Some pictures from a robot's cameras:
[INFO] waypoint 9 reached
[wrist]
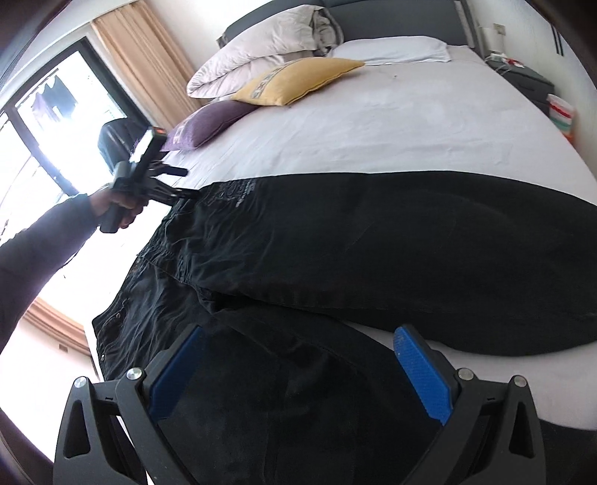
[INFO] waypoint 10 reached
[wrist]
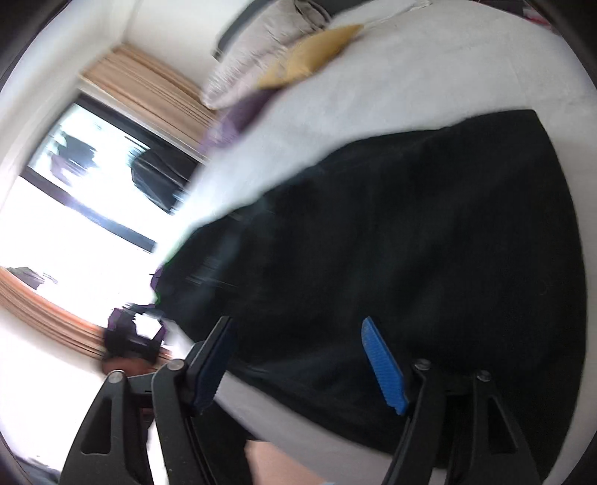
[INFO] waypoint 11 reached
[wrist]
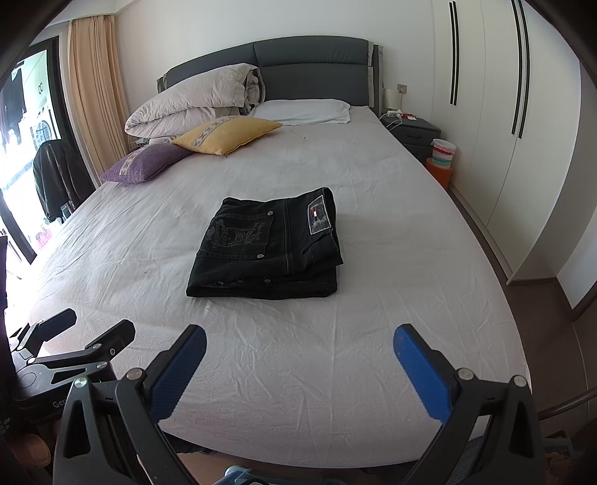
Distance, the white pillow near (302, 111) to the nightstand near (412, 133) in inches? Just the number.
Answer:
38.1
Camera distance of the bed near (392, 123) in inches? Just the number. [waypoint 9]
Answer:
14.7
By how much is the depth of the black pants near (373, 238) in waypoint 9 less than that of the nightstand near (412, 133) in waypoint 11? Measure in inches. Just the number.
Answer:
54.6
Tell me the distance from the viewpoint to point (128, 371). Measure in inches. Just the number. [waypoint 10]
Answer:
9.3
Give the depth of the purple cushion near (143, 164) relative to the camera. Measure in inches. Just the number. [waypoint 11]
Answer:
34.4
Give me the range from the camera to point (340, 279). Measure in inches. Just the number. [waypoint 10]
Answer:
7.5
